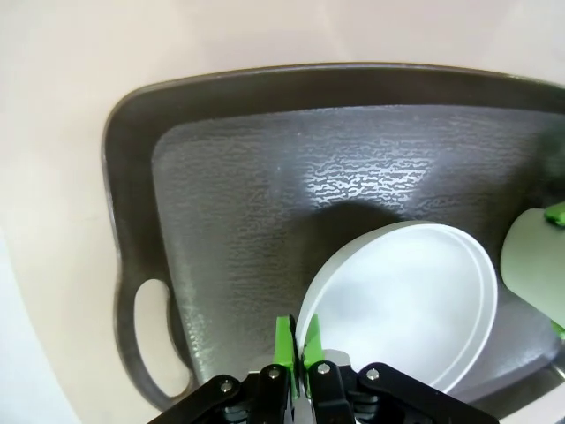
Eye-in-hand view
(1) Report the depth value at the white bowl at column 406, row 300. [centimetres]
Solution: Roughly 17.1 centimetres.
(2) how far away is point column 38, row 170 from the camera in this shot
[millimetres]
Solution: Depth: 158 millimetres.
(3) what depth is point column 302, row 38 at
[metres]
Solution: It's 0.167 metres away.
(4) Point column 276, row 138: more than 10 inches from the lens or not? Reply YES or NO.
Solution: NO
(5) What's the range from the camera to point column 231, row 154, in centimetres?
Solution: Somewhere near 17.2 centimetres.
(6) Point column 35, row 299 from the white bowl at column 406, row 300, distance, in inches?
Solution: My estimate is 9.5 inches.
